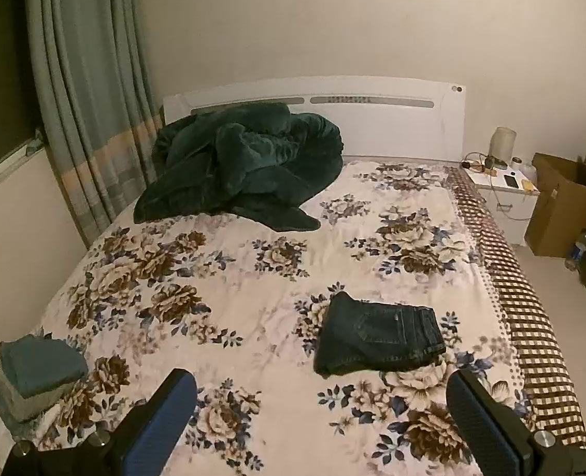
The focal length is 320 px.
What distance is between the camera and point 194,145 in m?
1.443

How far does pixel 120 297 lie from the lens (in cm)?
94.2

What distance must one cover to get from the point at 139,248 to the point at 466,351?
1.175 metres

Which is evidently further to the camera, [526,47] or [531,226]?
[531,226]

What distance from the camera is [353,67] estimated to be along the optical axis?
1582 millimetres

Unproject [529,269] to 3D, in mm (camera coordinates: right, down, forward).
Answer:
(1455, 147, 1546)

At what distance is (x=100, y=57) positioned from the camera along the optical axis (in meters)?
1.250

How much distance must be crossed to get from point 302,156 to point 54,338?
1.295 m

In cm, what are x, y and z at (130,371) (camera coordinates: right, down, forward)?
(-44.2, 33.8, 70.8)

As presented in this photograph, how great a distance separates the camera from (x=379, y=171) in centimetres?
157.0

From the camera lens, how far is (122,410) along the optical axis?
2.011ft

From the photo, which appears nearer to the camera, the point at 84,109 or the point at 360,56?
the point at 84,109

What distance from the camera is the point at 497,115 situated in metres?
1.553

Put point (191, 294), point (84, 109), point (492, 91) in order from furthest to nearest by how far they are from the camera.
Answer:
point (492, 91) → point (84, 109) → point (191, 294)

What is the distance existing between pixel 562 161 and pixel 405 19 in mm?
1439

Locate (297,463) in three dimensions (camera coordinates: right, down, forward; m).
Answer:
(-0.001, 0.445, 0.512)

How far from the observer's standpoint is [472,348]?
663 millimetres

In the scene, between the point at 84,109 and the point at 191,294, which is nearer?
the point at 191,294

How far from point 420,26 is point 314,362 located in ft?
5.795

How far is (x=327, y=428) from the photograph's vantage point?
567mm

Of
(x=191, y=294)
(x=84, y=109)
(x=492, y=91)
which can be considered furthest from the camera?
(x=492, y=91)

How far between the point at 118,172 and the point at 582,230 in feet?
9.252

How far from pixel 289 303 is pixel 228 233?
0.440 metres
